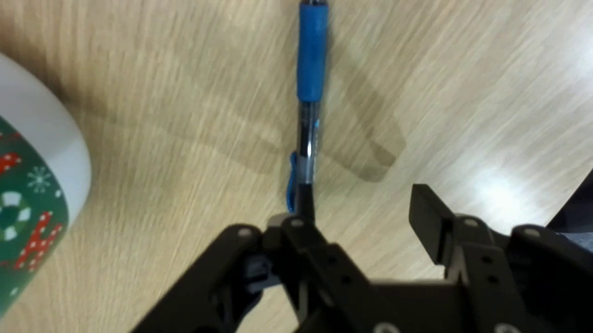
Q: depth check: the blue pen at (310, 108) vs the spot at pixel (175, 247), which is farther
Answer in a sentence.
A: The spot at pixel (175, 247) lies farther out.
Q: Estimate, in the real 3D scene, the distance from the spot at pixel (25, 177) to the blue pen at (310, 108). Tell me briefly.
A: Close to 11.2 cm.
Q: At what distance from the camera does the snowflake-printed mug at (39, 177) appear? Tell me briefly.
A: Maybe 12.9 cm.
